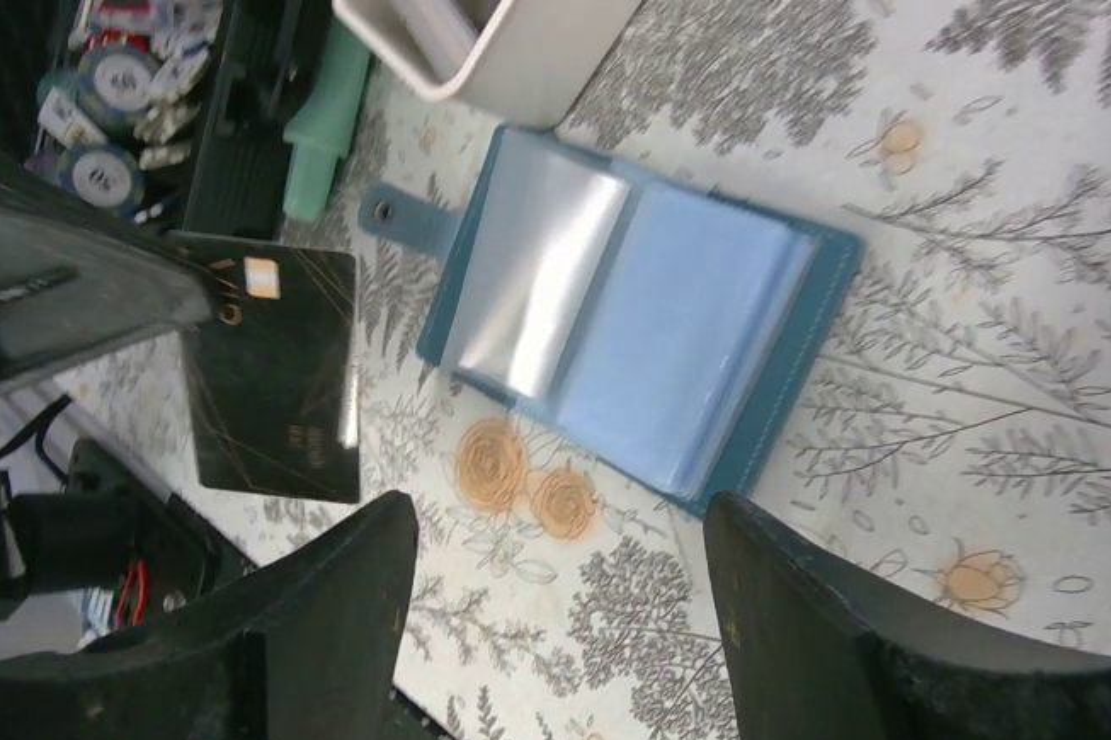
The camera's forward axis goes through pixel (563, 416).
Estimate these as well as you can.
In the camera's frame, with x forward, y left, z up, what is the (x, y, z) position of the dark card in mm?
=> (217, 87, 18)
